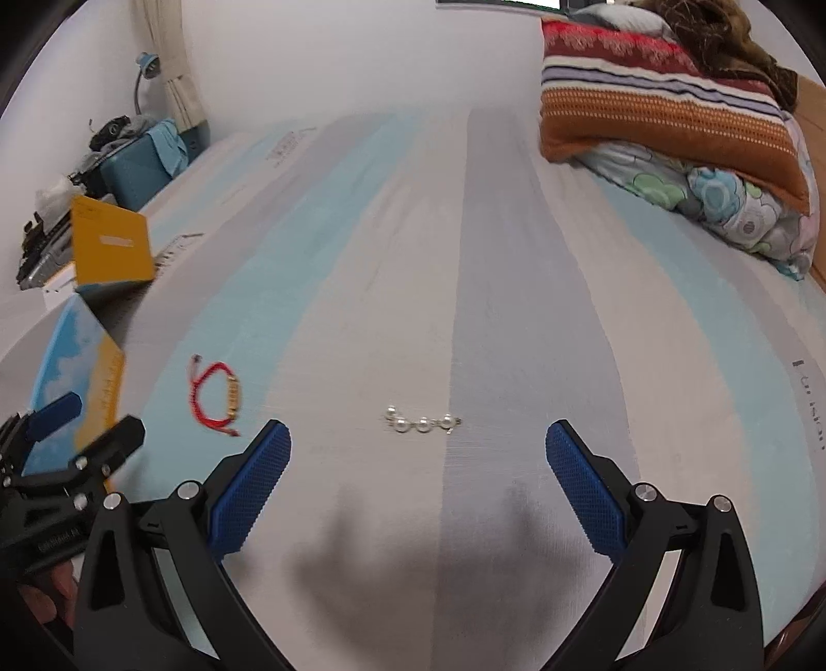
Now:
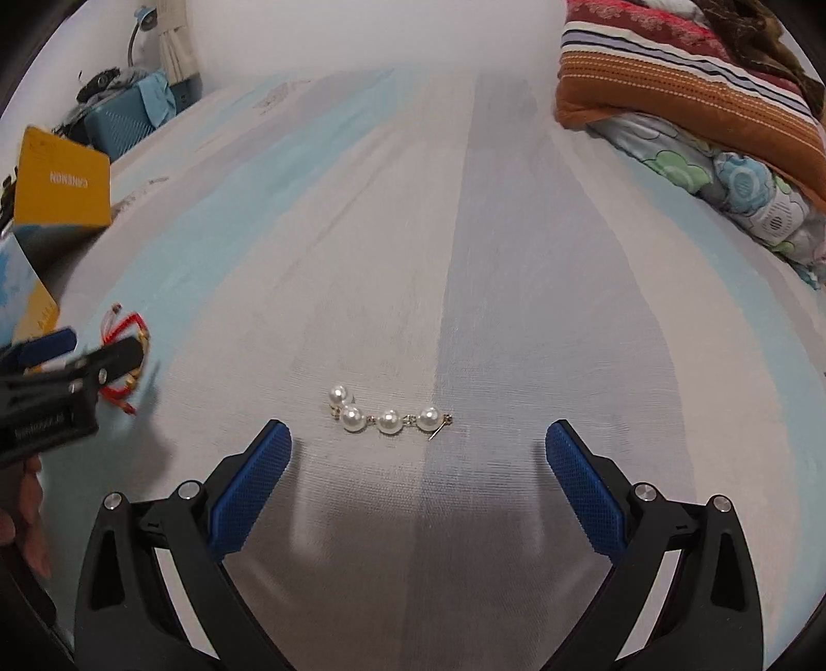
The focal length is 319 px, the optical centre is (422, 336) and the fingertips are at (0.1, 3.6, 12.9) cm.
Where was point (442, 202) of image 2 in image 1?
[448, 259]
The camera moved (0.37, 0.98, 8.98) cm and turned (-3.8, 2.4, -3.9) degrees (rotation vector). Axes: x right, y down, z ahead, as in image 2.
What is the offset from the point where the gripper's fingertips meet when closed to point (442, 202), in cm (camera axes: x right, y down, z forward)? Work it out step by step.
Match in image 1: (448, 259)
Lens distortion: too large to triangulate
Estimated depth ≈ 25.8 cm
Right of the camera ≈ 1.8 cm
Down from the camera ≈ -11.6 cm
From the fingertips = (right, down, depth) − fingertips = (1.8, -11.6, 25.8) − (0.1, 3.6, 12.9) = (1.7, -15.2, 12.9) cm
Would closing now pinch that exact spot? no
